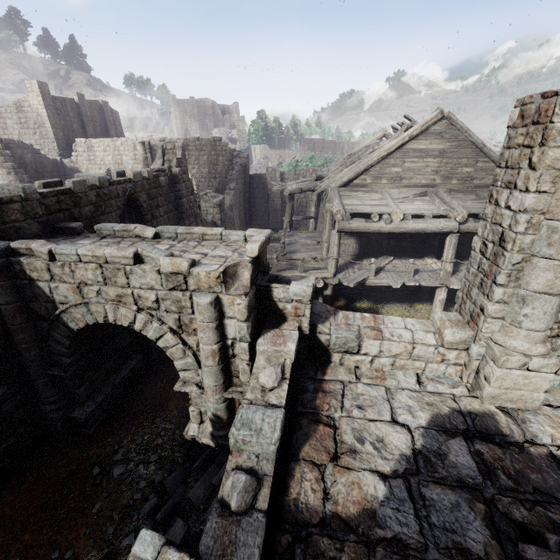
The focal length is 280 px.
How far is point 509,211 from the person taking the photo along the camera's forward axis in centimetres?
495

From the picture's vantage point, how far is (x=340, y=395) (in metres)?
5.86

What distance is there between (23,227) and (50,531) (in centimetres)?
635

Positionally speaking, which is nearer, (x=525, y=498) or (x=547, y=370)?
(x=525, y=498)

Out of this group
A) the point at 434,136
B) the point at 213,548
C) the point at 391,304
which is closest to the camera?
the point at 213,548

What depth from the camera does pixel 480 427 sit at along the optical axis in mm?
5160

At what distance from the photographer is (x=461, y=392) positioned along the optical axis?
5.92m

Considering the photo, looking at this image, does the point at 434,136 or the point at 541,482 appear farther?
the point at 434,136

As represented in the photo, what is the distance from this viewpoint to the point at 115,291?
5566mm

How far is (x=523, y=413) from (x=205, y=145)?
96.4 ft

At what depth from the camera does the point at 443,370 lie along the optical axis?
6320 mm

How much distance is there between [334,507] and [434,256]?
11.8 metres

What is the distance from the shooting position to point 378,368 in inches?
259

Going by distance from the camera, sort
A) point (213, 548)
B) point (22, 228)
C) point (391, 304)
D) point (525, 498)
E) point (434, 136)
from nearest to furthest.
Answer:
point (213, 548) < point (525, 498) < point (22, 228) < point (434, 136) < point (391, 304)

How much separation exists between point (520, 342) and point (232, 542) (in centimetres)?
567

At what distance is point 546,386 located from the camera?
5.22 m

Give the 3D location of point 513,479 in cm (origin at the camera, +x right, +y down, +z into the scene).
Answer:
(360, 309, 433)

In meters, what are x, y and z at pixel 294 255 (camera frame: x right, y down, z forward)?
(0.71, -1.18, 13.68)

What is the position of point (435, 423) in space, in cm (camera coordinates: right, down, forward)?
(291, 268, 525)

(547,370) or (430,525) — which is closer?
(430,525)

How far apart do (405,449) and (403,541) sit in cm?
135

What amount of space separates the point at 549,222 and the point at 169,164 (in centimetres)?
1466

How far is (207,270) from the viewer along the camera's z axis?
16.5 feet
